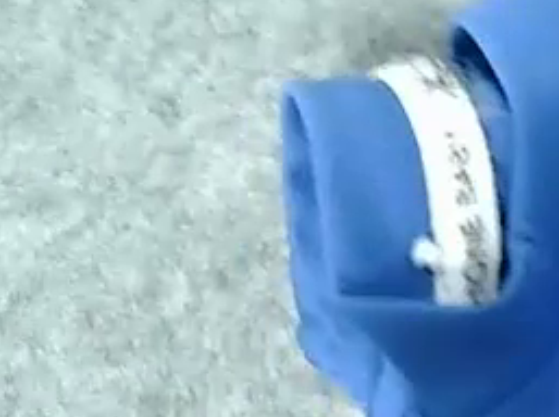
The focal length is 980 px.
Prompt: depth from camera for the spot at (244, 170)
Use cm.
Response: 20.6 cm

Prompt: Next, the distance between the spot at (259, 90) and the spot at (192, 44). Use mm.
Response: 19 mm

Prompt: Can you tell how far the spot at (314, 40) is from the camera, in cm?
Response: 20.4 cm

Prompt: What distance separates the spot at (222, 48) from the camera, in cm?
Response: 21.2 cm

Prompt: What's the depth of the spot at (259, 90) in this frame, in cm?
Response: 20.7 cm

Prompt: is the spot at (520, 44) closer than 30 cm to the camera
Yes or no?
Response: yes

